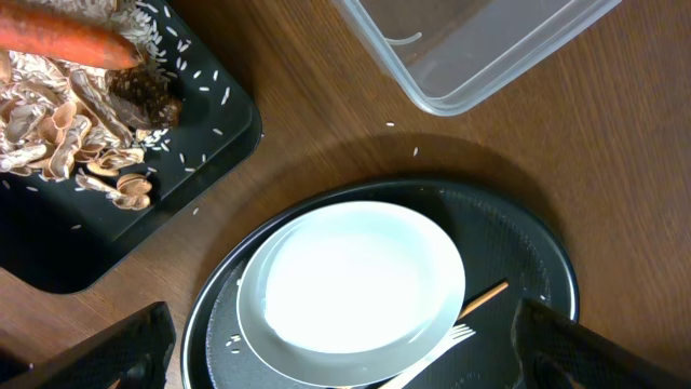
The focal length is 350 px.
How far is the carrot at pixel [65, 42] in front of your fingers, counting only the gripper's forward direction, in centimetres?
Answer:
12.6 cm
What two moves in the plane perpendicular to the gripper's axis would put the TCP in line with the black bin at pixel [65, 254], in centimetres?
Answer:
left by 20.3 cm, down by 7.6 cm
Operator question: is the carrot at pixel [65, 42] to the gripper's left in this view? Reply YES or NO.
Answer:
YES
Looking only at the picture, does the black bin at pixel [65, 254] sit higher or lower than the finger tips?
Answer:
higher
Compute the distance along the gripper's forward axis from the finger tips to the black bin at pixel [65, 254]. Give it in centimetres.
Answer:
13.5 cm
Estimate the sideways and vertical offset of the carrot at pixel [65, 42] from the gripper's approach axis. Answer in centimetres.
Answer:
left by 14.6 cm, up by 6.4 cm
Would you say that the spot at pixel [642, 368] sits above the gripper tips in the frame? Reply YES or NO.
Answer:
NO
